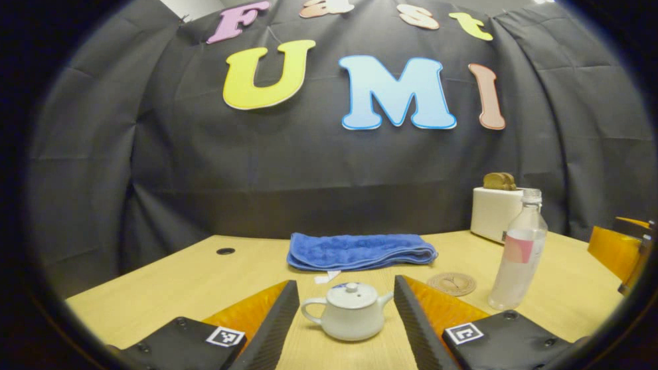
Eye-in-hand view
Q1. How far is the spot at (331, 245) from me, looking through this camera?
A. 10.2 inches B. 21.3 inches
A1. B.

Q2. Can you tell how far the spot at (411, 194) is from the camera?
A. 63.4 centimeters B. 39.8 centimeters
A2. A.

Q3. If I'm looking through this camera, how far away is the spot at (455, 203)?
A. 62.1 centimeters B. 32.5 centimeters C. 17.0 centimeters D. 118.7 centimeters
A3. A.

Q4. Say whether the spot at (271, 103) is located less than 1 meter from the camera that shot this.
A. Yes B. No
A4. A.

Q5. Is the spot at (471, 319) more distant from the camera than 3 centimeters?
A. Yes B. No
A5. A.

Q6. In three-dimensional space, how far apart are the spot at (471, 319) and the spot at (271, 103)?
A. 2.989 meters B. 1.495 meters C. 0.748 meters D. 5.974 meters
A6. C.

